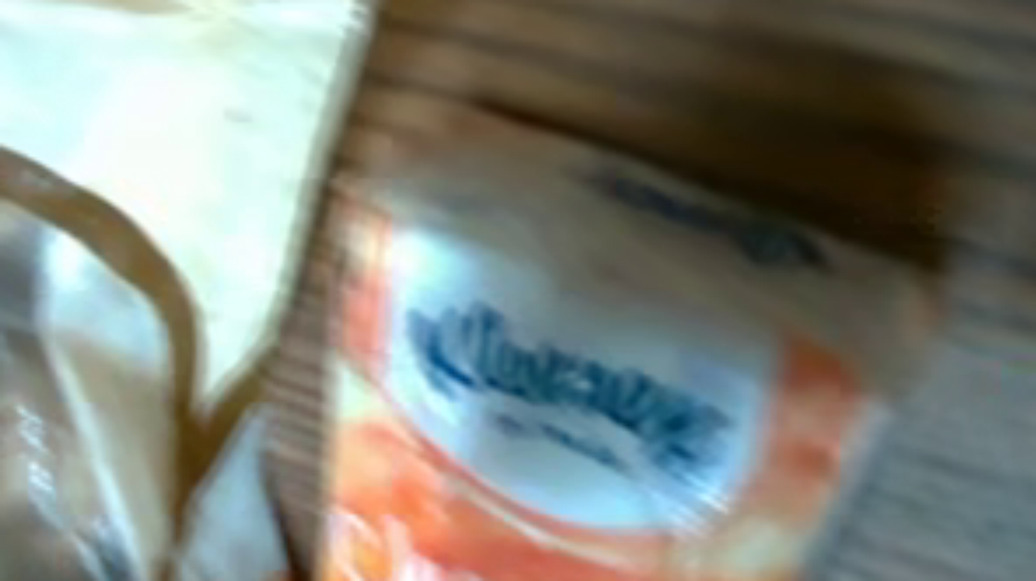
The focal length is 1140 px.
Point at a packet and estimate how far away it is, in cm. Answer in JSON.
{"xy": [628, 355], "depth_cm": 9.7}
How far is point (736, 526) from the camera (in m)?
0.103
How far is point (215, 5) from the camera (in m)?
0.093
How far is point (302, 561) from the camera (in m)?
0.173
